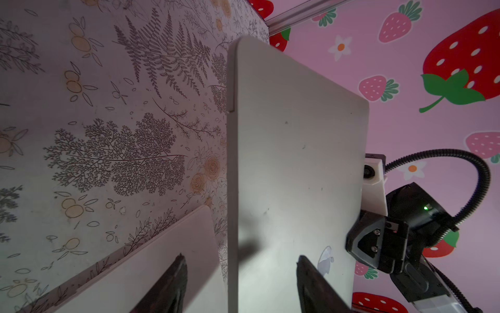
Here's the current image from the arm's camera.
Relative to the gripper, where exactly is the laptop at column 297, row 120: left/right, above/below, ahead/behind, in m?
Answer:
Right 0.033 meters, up 0.058 meters, forward 0.049 meters
